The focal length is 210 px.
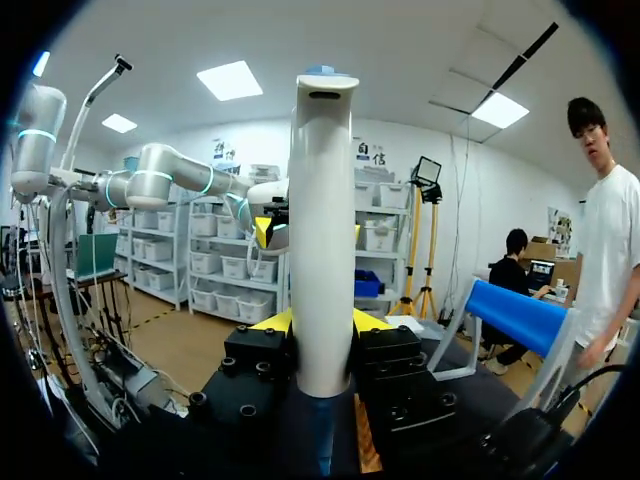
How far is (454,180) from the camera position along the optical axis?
2.36 metres

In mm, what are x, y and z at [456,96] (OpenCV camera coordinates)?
(1408, -1471, 1558)

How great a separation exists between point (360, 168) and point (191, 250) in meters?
2.21

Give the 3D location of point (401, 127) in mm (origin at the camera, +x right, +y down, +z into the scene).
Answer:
(1024, -1421, 2415)

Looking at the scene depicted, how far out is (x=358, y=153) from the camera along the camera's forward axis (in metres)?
2.45

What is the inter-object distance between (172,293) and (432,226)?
129.52 inches

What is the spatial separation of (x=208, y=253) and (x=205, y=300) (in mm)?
534

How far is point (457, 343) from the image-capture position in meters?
0.55

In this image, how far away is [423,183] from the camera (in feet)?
5.69

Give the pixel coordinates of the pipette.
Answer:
(322, 251)

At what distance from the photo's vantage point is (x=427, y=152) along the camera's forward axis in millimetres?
2389

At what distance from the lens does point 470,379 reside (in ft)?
1.12

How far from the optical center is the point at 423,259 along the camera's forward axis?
235.8 centimetres

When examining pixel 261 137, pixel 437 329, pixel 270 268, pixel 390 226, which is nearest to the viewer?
pixel 437 329

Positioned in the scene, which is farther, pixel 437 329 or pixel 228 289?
pixel 228 289

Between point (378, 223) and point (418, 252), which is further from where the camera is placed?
point (418, 252)

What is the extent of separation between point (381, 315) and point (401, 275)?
50.9 cm

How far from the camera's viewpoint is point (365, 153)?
2.45 m
